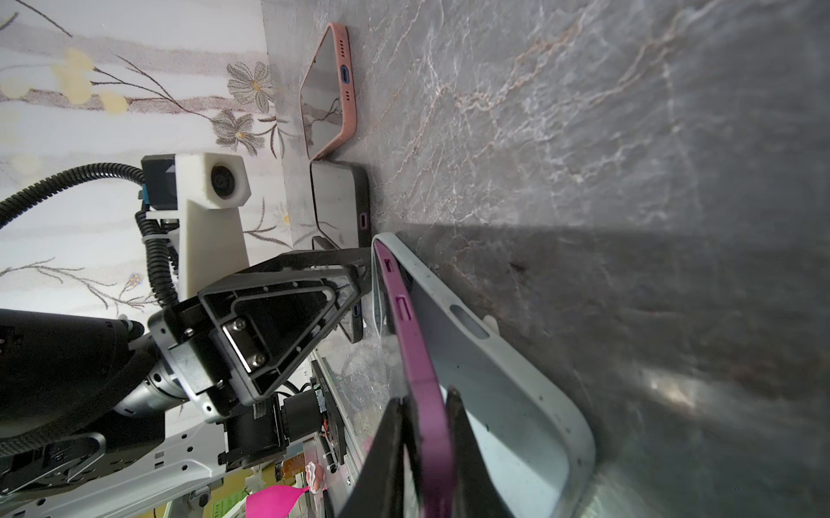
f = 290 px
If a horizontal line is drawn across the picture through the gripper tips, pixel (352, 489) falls below it.
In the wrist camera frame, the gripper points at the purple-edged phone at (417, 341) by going up.
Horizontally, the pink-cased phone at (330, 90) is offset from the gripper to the left.
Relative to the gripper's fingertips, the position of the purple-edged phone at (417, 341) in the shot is higher.
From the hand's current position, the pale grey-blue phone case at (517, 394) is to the right.
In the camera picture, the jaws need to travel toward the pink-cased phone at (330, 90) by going up.
